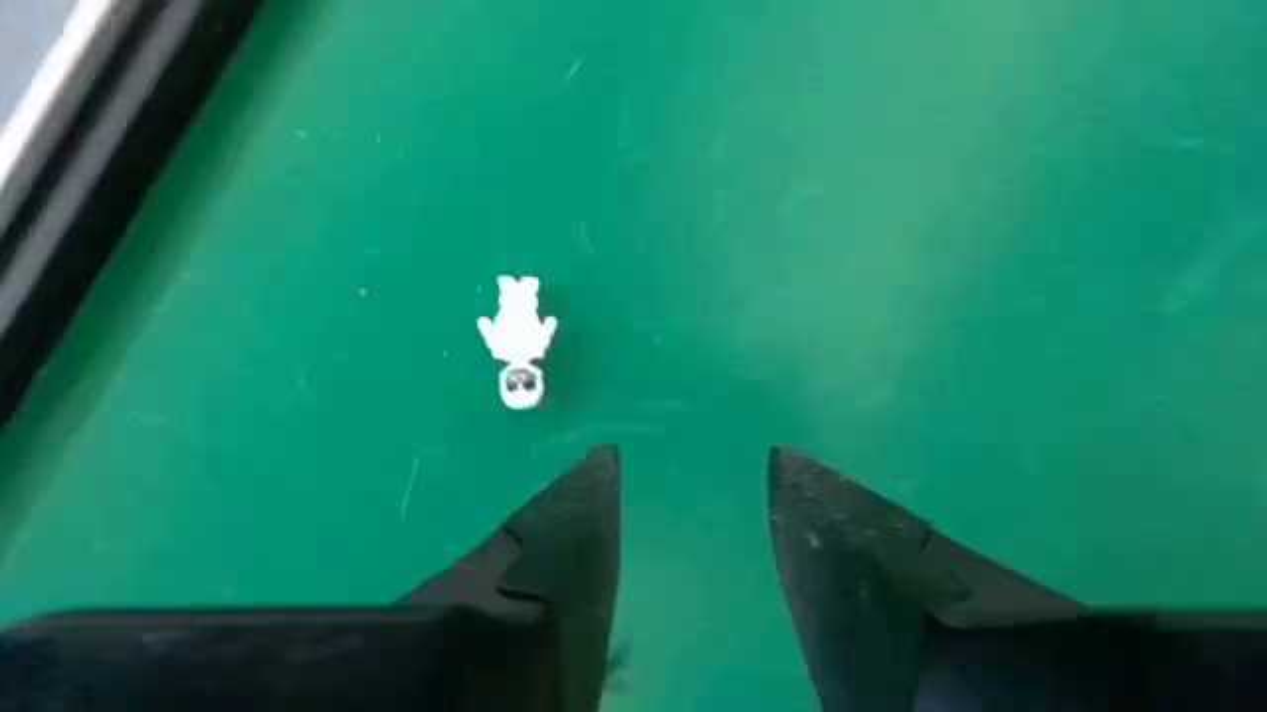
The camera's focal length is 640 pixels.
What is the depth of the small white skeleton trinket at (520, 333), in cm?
18.3
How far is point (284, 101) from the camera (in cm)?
18.0
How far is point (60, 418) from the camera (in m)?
0.182
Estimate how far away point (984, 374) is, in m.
0.190
